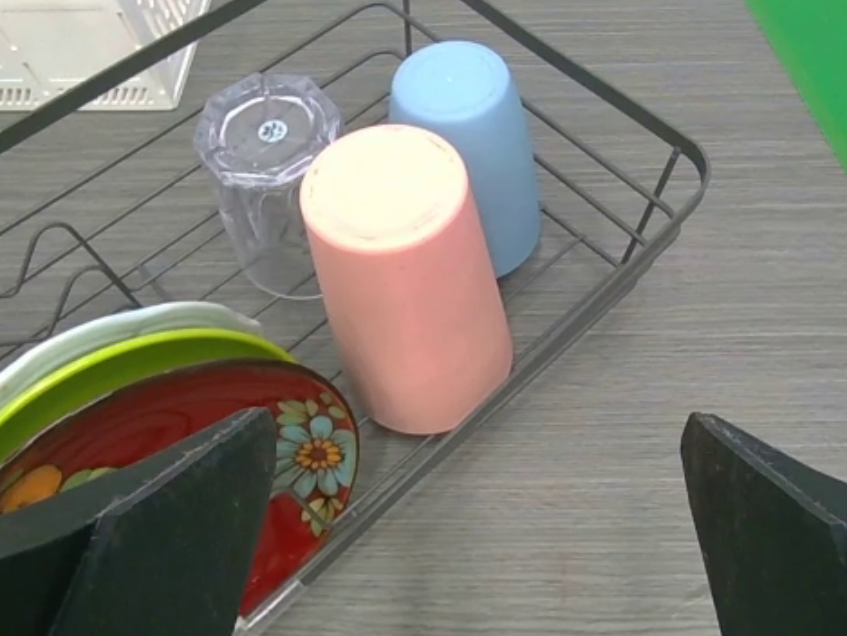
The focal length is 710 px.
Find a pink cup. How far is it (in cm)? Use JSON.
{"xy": [419, 329], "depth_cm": 27.2}
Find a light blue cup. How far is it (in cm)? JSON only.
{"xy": [456, 91], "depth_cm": 30.2}
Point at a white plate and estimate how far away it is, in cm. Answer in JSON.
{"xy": [114, 329], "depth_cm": 23.8}
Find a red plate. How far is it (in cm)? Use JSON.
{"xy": [143, 420], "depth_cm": 22.8}
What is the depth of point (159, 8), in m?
0.459
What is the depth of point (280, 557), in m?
0.302
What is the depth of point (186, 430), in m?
0.243
